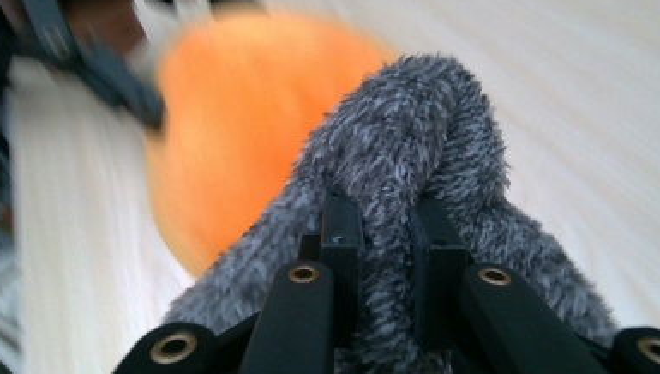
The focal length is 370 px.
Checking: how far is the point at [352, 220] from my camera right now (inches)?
3.2 in
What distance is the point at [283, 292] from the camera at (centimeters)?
6.3 cm
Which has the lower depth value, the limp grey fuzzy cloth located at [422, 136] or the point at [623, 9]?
the limp grey fuzzy cloth located at [422, 136]
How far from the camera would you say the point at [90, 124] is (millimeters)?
262 mm
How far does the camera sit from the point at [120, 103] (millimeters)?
148 mm
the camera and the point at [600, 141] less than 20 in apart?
yes
